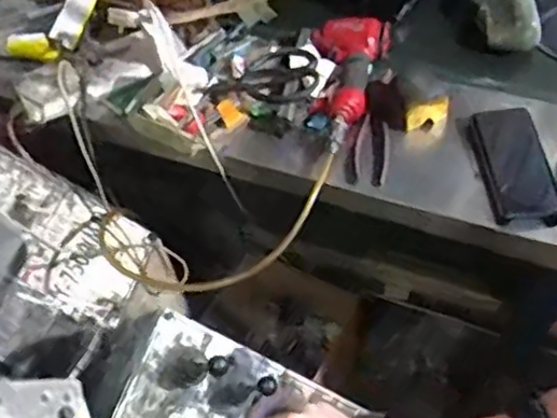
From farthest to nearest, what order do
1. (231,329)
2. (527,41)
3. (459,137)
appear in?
(231,329), (527,41), (459,137)

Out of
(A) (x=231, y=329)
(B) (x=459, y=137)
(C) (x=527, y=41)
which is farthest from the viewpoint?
(A) (x=231, y=329)

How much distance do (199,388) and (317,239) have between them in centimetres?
70.0

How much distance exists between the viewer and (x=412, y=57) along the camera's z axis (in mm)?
1030

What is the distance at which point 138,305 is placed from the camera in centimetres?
100.7

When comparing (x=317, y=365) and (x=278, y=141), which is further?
(x=317, y=365)

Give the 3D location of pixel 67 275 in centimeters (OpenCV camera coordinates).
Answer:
(-29.2, 9.3, 96.9)

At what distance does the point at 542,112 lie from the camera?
2.897 ft

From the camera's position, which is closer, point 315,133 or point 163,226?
point 315,133

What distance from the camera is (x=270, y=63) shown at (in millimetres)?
979

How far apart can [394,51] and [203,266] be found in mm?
632

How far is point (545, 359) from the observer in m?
1.354

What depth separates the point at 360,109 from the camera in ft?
2.968

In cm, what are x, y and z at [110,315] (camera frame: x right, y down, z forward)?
(-23.7, 15.1, 98.2)

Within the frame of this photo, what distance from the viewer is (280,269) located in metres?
1.343

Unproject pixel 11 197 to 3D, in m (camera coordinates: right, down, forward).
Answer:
(-0.363, -0.015, 0.961)

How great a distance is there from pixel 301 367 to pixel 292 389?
55.0 cm

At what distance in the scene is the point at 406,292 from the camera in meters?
1.421

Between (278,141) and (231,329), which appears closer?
(278,141)

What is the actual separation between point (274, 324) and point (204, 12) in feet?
2.079

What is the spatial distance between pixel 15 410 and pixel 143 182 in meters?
0.930

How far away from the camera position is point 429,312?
4.684ft

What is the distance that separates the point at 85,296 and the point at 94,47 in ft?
1.138
